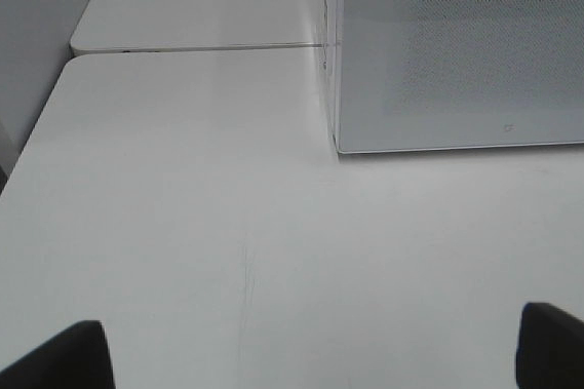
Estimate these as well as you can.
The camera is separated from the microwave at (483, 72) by 49.5 cm.
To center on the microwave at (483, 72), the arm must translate right.
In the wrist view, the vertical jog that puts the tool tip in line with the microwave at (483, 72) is 3.4 cm up.
